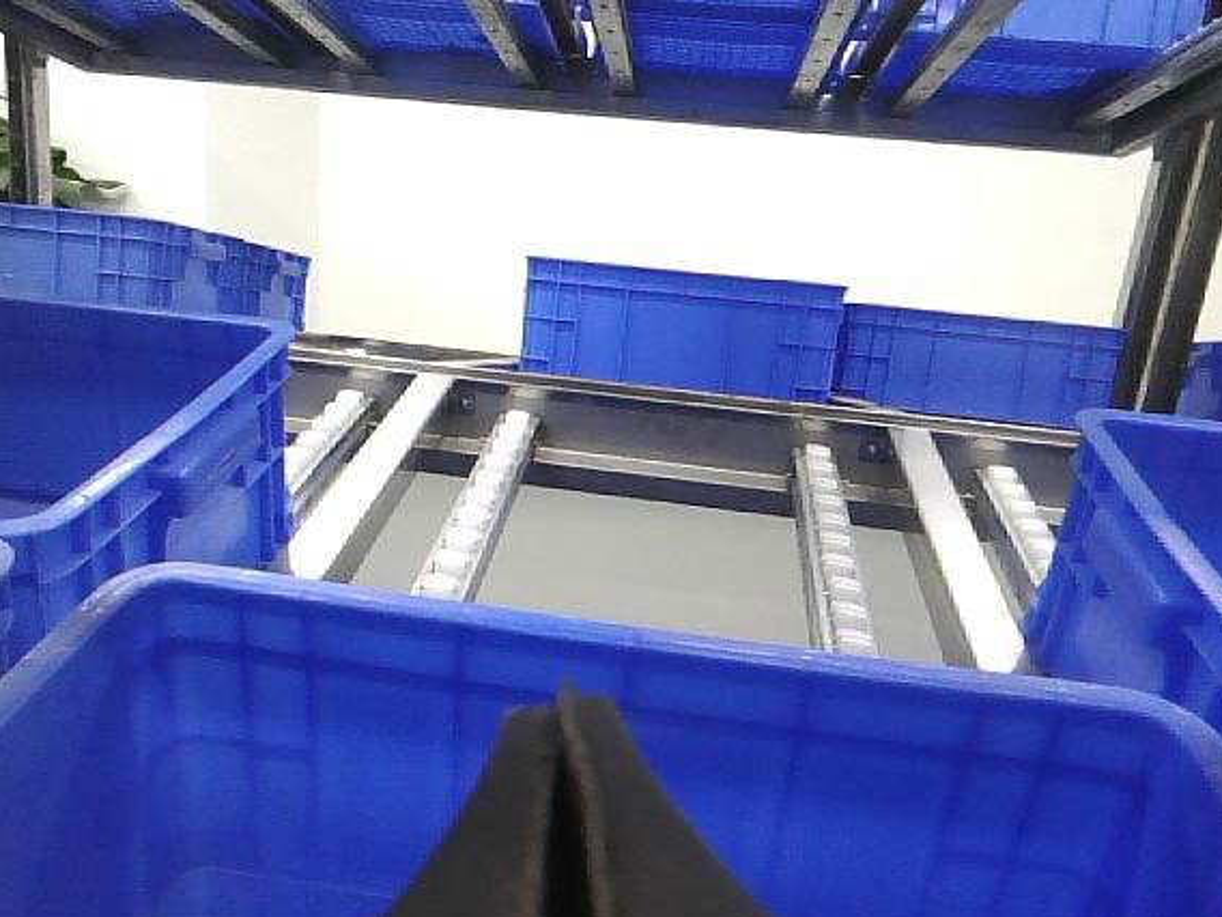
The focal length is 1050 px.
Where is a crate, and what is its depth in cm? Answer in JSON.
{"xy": [100, 410], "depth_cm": 75.0}
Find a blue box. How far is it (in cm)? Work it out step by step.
Position in the image: (734, 334)
Endpoints: (524, 315), (835, 345)
Span in the image = sqrt((835 - 524)**2 + (345 - 315)**2) = 312 px
Physical span ~ 37.4 cm
Depth = focal length * physical span / span in the image = 1050 * 37.4 / 312 = 125.9 cm
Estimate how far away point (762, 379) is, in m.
1.272
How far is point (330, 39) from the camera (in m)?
1.541
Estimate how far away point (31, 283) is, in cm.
139.4
